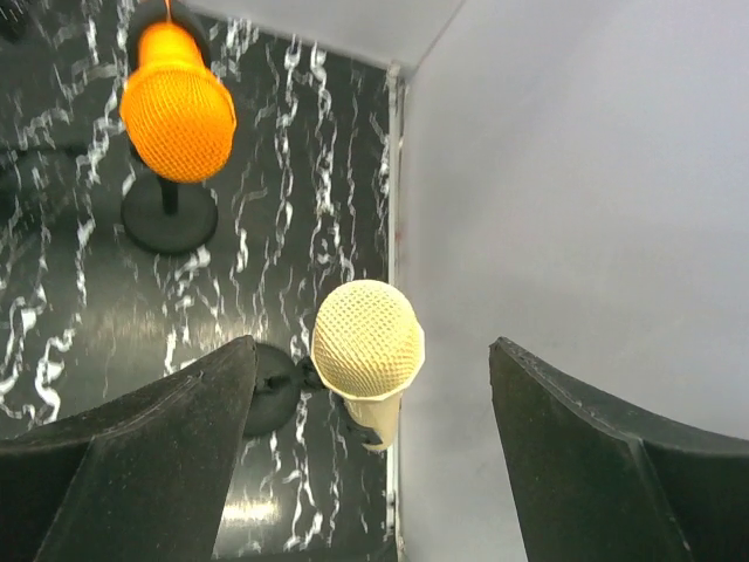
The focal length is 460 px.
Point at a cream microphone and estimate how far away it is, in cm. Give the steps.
Location: (368, 336)
Opposite edges: (313, 340), (412, 379)
Size in pixels = √((412 - 313)² + (379 - 340)²) = 106 px
True size ≈ 4.4 cm
Distance = focal length · true size / size in pixels = 460 · 4.4 / 106 = 19.1 cm
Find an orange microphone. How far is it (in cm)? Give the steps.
Location: (178, 116)
Opposite edges: (125, 127), (235, 127)
Size in pixels = 235 - 125 = 110 px
True size ≈ 4.6 cm
Distance = focal length · true size / size in pixels = 460 · 4.6 / 110 = 19.2 cm
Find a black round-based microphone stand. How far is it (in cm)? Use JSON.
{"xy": [170, 217], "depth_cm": 55.1}
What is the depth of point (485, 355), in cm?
48.6
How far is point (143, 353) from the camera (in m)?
0.525
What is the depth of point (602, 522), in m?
0.075
